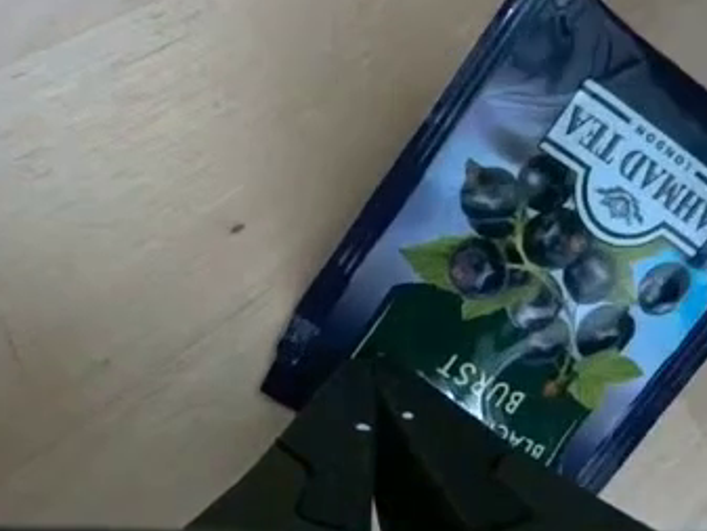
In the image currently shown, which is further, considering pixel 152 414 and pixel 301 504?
pixel 152 414

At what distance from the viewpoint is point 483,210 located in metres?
0.102

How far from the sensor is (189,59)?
0.098 meters

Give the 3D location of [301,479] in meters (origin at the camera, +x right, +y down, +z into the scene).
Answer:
(-0.005, 0.020, 0.064)

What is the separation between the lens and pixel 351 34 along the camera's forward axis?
0.371 ft

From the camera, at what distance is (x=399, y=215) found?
102 mm

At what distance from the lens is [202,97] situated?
9.8 cm

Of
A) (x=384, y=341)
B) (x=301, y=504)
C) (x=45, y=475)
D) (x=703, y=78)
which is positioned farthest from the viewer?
(x=703, y=78)

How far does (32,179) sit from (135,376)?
0.097ft

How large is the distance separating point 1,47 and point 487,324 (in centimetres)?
7.9

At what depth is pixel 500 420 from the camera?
0.359 ft

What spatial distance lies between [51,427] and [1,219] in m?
0.027

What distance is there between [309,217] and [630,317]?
5.2cm

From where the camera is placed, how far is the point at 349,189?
0.360ft

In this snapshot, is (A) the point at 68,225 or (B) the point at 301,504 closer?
(B) the point at 301,504

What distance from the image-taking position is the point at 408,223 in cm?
10.3

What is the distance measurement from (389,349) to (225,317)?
2.5 cm

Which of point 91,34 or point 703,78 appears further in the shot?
point 703,78

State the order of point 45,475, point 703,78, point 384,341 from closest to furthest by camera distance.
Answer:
1. point 45,475
2. point 384,341
3. point 703,78

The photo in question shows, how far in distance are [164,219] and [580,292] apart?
0.063 metres

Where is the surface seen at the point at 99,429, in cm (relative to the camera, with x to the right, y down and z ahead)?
(-3.4, 2.2, 8.6)

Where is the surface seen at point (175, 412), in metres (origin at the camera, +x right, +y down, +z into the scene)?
(-0.025, 0.020, 0.092)

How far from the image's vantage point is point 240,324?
0.321 ft
